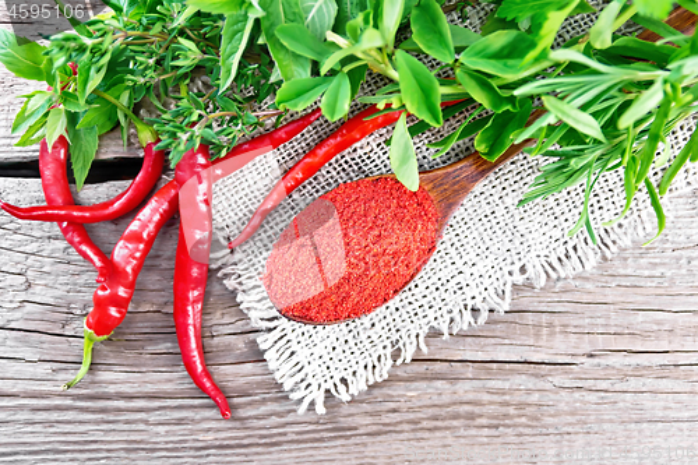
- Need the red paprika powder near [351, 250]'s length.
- 2.9 inches
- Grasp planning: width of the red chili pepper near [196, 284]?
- 0.5 inches
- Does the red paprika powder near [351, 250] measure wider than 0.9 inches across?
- Yes
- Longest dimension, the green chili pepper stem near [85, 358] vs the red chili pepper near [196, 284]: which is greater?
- The red chili pepper
